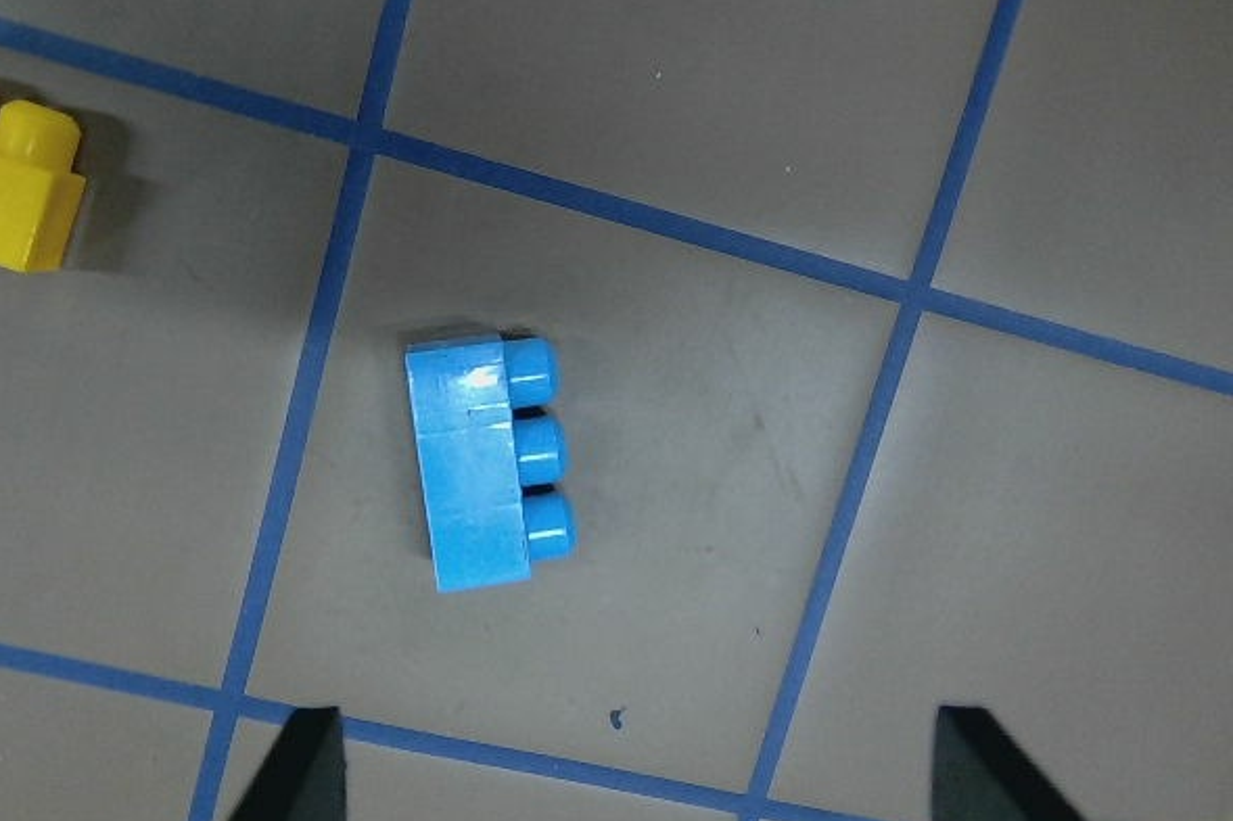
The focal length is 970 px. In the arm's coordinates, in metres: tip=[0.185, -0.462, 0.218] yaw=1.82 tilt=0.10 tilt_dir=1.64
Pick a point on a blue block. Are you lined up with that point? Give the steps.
Blue block: at (483, 450)
Spot straight below the gripper: (552, 453)
Gap right in the picture ≈ -0.026 m
Gap up in the picture ≈ 0.004 m
Picture right, in the arm's axes = (cos(yaw), sin(yaw)) = (cos(1.82), sin(1.82)) = (-0.247, 0.969)
Picture up, in the arm's axes = (-sin(yaw), cos(yaw)) = (-0.969, -0.247)
Move = gap right · picture right + gap up · picture up = -0.026 · (-0.247, 0.969) + 0.004 · (-0.969, -0.247) = (0.003, -0.026) m
New position = tip + move = (0.185, -0.462) + (0.003, -0.026) = (0.188, -0.488) m
Length of the move = √(0.003² + (-0.026)²) = 0.026 m
Lined up (within 0.02 m)? 0.026 ≥ 0.02, so no
